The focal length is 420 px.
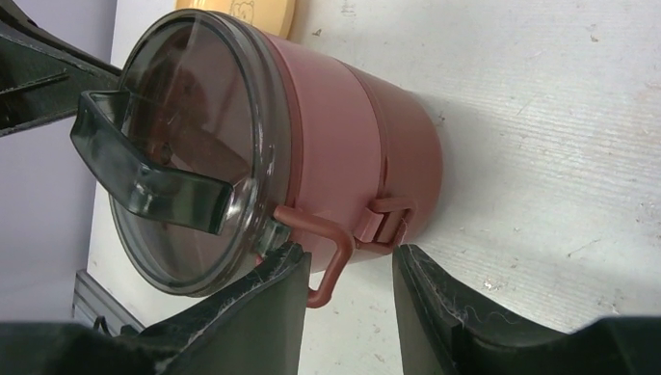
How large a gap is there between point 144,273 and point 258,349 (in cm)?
17.6

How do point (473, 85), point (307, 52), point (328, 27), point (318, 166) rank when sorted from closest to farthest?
point (318, 166) < point (307, 52) < point (473, 85) < point (328, 27)

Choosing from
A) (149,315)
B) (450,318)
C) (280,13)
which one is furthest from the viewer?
(149,315)

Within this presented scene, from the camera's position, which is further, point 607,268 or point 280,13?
point 280,13

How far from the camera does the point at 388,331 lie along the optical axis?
1.125 ft

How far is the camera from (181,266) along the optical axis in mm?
218

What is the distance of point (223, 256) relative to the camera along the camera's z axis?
0.188 metres

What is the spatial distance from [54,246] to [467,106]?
72.1cm

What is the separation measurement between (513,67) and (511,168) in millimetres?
69

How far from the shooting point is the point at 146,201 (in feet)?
0.578

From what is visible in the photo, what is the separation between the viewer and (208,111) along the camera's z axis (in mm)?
206

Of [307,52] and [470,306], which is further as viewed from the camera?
[307,52]

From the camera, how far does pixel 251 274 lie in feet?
0.357

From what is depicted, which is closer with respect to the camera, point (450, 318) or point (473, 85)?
point (450, 318)

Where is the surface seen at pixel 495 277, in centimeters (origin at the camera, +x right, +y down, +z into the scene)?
(11.7, 6.3, 28.6)

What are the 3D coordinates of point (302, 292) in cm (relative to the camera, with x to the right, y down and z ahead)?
(-0.9, 3.4, 13.6)

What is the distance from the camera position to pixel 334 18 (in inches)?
15.32

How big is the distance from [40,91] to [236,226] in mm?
196

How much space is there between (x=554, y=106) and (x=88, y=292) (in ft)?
2.525

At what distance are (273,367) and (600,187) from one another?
0.239 m

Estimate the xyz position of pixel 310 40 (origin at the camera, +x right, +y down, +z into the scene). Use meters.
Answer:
(-0.018, -0.141, 0.408)

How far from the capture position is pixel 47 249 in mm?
717

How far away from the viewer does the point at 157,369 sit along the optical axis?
46 mm
